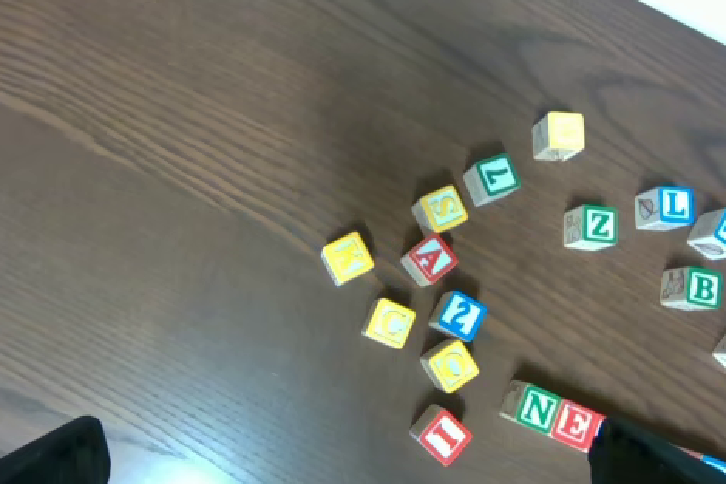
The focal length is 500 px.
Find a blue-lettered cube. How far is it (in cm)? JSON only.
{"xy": [459, 313], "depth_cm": 37.9}
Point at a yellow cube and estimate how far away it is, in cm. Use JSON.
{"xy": [388, 328], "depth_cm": 37.5}
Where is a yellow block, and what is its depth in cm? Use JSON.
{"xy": [346, 255], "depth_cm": 37.7}
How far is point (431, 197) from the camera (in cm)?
38.9
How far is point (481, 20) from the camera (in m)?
0.45
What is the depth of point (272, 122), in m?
0.41
